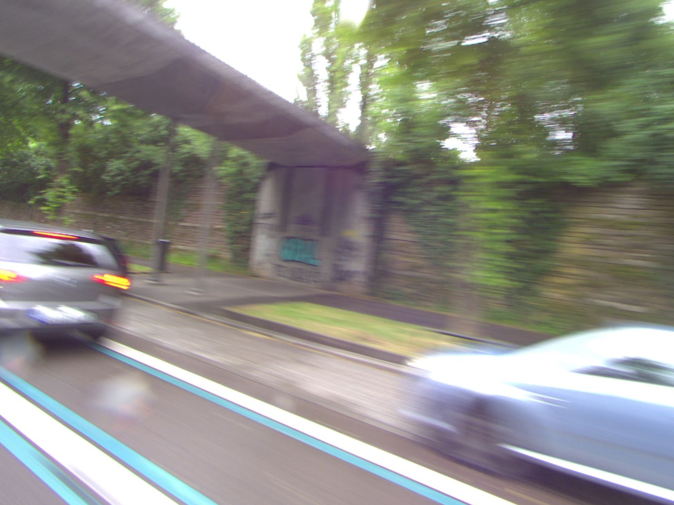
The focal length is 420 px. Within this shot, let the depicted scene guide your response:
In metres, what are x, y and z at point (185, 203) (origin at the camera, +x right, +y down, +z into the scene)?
(-7.46, -2.31, 21.27)

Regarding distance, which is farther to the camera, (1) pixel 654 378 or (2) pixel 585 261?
(2) pixel 585 261

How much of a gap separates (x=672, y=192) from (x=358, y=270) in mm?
8943

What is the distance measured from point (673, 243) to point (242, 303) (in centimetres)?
1071

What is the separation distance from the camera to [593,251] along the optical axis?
10.6 m

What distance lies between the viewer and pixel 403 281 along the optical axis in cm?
1354

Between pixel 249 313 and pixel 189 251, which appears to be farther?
pixel 189 251

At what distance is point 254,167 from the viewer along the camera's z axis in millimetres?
17571

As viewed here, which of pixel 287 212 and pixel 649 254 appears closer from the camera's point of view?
pixel 649 254

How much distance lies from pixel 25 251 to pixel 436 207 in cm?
1082

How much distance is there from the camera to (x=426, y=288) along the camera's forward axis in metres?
13.1

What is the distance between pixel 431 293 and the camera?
12954 millimetres

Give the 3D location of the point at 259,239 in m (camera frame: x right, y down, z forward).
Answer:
(-3.14, -0.51, 17.27)

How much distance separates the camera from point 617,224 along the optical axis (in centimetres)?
1039

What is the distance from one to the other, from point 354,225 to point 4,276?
428 inches

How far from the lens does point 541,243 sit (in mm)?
11293

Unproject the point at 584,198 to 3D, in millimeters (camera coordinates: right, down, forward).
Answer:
(6697, -1417, 10886)

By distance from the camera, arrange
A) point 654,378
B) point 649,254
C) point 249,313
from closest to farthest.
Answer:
point 654,378 → point 249,313 → point 649,254

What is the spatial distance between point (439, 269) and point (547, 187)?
3861mm

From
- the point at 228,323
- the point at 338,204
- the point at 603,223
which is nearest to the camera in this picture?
the point at 228,323

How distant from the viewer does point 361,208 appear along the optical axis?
1446 centimetres

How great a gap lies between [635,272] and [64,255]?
12065 mm

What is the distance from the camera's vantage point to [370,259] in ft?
46.4
